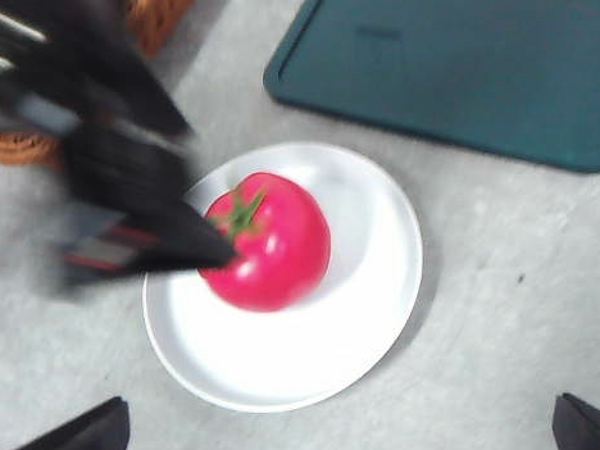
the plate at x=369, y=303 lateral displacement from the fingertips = 1.7 cm right
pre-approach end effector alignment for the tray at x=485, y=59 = 10.2 cm right / 6.6 cm up
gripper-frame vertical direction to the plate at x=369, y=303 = down
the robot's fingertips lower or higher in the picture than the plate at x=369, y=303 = lower
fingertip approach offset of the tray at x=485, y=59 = 33.3 cm
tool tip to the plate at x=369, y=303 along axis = 22.4 cm
